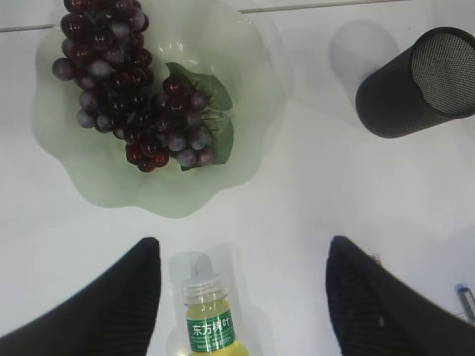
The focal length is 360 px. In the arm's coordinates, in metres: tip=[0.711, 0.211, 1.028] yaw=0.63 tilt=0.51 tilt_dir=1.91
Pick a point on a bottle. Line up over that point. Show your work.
Bottle: at (211, 333)
Spot straight below the gripper: (200, 226)
Gap right in the image ~ 0.009 m
Gap up in the image ~ -0.087 m
Image right, in the arm's axes = (cos(yaw), sin(yaw)) = (cos(0.63), sin(0.63)) = (0.808, 0.589)
Image up, in the arm's axes = (-sin(yaw), cos(yaw)) = (-0.589, 0.808)
Move = gap right * image right + gap up * image up = 0.009 * (0.808, 0.589) + (-0.087) * (-0.589, 0.808) = (0.059, -0.065) m
New position = tip + move = (0.711, 0.211) + (0.059, -0.065) = (0.770, 0.146) m
Length of the move = sqrt(0.059**2 + (-0.065)**2) = 0.088 m
Lined up to begin with (within 0.02 m)? 0.088 >= 0.02, so no
